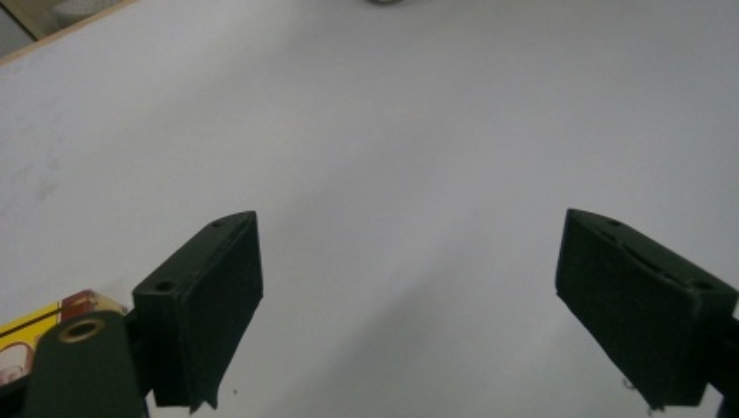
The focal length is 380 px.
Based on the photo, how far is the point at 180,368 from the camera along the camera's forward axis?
0.217ft

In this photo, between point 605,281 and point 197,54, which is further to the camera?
point 197,54

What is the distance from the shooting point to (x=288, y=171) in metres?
0.201

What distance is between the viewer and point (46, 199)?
0.216 metres

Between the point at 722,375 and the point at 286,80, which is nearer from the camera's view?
the point at 722,375

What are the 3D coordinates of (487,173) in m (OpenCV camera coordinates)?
(0.056, -0.017, 0.182)

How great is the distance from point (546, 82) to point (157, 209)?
22.2 centimetres

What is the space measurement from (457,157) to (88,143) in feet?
0.750

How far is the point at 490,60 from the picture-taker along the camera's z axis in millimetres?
226

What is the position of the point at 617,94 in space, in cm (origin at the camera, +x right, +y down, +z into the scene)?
(13.0, -6.0, 19.7)

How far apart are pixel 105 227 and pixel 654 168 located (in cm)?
27.2

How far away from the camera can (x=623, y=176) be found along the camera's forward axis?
0.170 m

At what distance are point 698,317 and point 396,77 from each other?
19.8 centimetres

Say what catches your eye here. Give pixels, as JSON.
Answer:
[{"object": "box", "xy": [35, 337]}]

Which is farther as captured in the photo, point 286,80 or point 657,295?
point 286,80

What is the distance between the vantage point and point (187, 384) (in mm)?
67

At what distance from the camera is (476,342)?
0.141 metres

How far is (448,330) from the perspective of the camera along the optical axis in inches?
5.72
